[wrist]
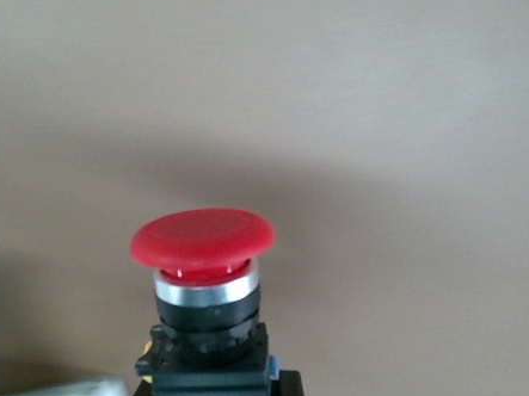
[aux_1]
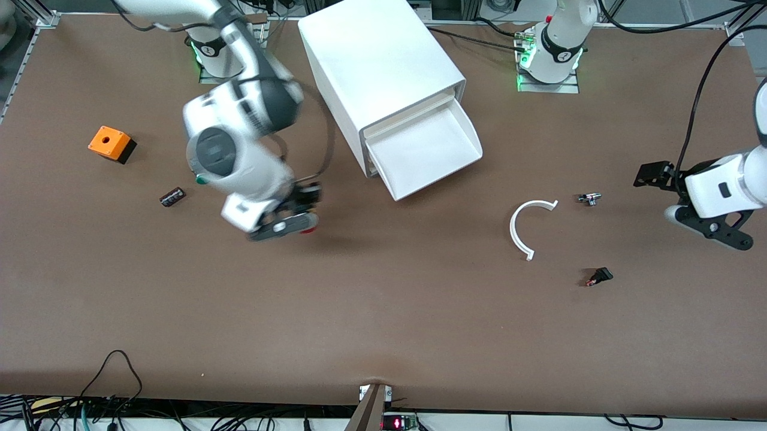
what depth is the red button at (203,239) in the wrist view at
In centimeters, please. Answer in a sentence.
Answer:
The red button at (203,239) in the wrist view has a depth from the camera of 12.9 centimetres.
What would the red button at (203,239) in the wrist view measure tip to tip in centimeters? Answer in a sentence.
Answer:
The longest measurement of the red button at (203,239) in the wrist view is around 4.0 centimetres.
